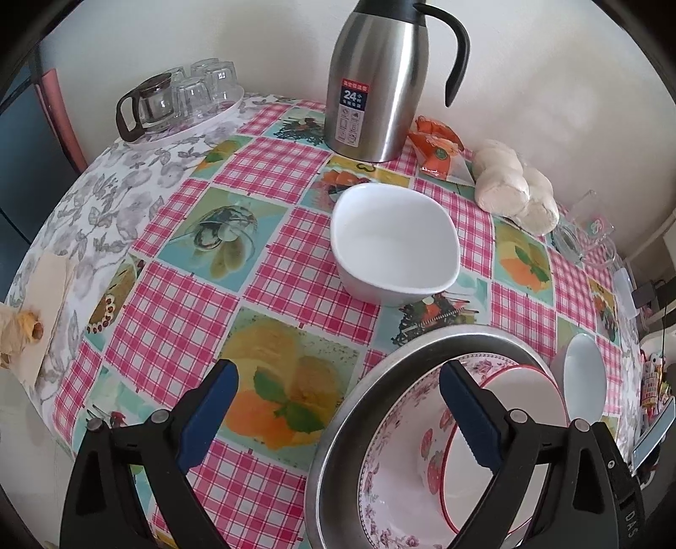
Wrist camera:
How far from the camera would you say pixel column 351, row 338 is? Use a full sentence. -> Seen from the camera, pixel column 351, row 338 lies at a depth of 22 cm.
Is pixel column 310, row 101 or is pixel column 227, row 447 the farther one from the camera? Use a full sentence. -> Depth comparison of pixel column 310, row 101 and pixel column 227, row 447: the farther is pixel column 310, row 101.
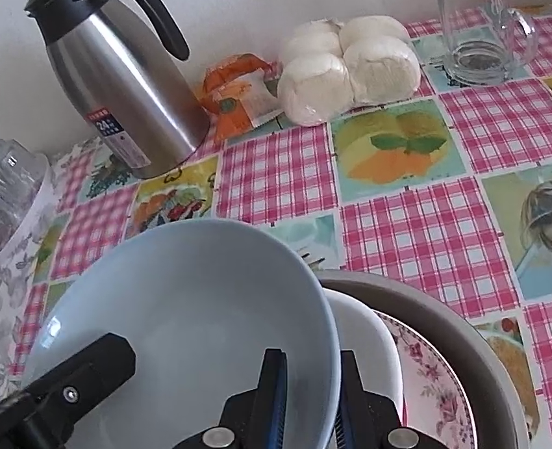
How far from the camera would you say pixel column 542, row 316 is? Use a full sentence. -> Seen from the camera, pixel column 542, row 316 lies at a depth of 22 cm.
Is pixel column 499, row 137 or is pixel column 243, row 306 the farther one from the camera? Use a full sentence. -> Depth comparison of pixel column 499, row 137 and pixel column 243, row 306: the farther is pixel column 499, row 137.
